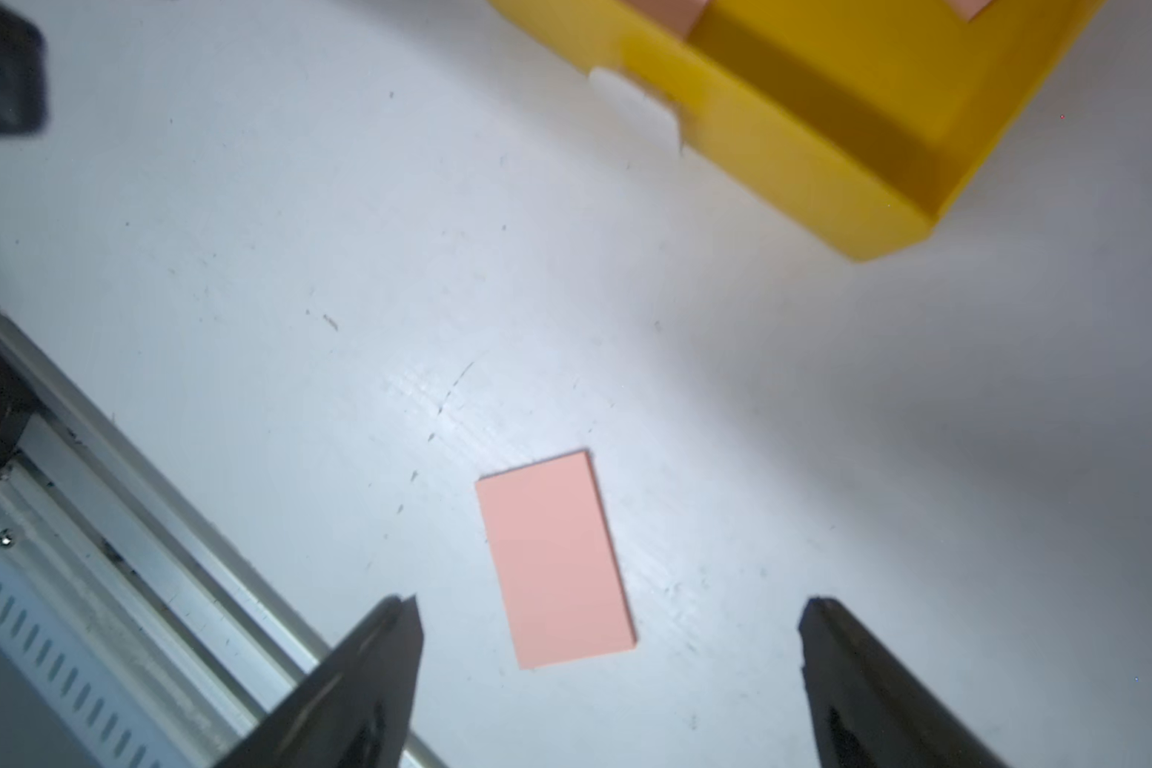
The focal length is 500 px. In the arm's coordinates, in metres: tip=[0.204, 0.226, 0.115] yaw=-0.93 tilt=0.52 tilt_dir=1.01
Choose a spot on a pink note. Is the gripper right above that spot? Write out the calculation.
Pink note: pixel (561, 586)
Where the gripper would land: (654, 482)
Error right in the picture ≈ -0.038 m
Error up in the picture ≈ -0.041 m
Picture right, in the arm's axes = (cos(yaw), sin(yaw)) = (cos(-0.93), sin(-0.93)) = (0.598, -0.802)
Picture up, in the arm's axes = (-sin(yaw), cos(yaw)) = (0.802, 0.598)
Move = error right * picture right + error up * picture up = -0.038 * (0.598, -0.802) + (-0.041) * (0.802, 0.598) = (-0.056, 0.006) m
New position = tip + move = (0.204, 0.226) + (-0.056, 0.006) = (0.148, 0.232) m
Length of the move = sqrt((-0.056)^2 + 0.006^2) = 0.056 m
Lined up (within 0.02 m)? 0.056 >= 0.02, so no
